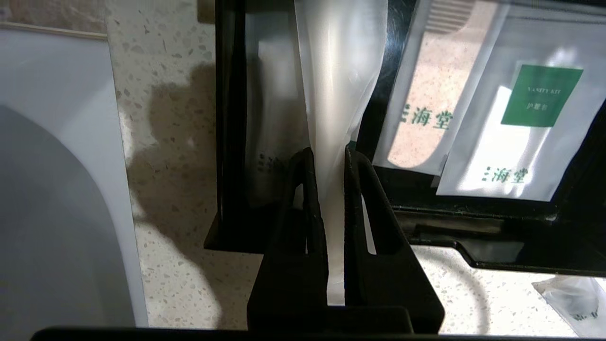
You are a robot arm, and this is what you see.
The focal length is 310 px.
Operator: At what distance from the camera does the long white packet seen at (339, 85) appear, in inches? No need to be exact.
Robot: 5 inches
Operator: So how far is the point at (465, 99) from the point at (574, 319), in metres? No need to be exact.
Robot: 0.20 metres
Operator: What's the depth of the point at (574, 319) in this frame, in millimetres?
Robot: 221 millimetres
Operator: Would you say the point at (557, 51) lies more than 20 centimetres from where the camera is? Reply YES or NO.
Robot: NO
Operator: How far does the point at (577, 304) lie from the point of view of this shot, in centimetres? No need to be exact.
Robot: 21 centimetres
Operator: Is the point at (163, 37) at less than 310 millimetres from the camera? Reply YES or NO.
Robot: YES
